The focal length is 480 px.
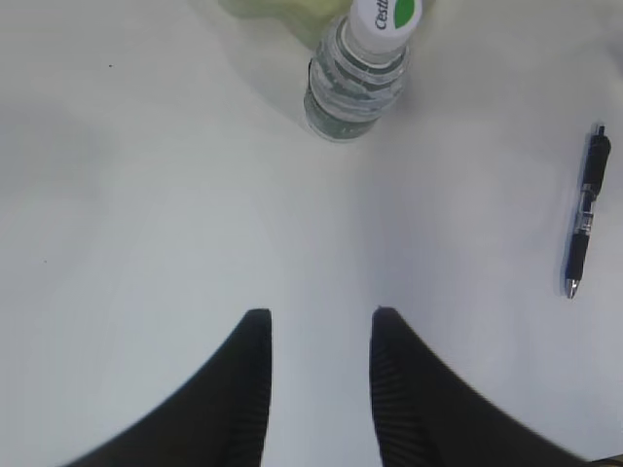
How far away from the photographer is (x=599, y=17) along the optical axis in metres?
0.417

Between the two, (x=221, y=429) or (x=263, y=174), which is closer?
(x=221, y=429)

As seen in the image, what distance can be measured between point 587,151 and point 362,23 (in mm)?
284

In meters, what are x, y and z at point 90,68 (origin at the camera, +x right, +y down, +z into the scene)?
(-0.178, -0.120, 0.387)

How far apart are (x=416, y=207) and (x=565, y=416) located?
0.212 metres

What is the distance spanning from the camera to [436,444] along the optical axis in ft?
0.215

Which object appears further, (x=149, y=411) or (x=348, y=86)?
(x=149, y=411)

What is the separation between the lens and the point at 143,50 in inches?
15.37

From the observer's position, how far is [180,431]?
6.9 cm

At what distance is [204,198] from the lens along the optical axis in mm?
388

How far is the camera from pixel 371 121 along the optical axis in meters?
0.325

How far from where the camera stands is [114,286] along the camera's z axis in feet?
1.249

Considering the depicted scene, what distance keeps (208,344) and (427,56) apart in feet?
0.979

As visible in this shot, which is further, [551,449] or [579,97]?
[579,97]

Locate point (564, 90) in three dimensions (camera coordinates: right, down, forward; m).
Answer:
(0.215, -0.108, 0.412)

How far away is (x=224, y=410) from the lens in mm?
75

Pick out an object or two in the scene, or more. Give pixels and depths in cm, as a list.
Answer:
- white table (146, 195): 38.5 cm
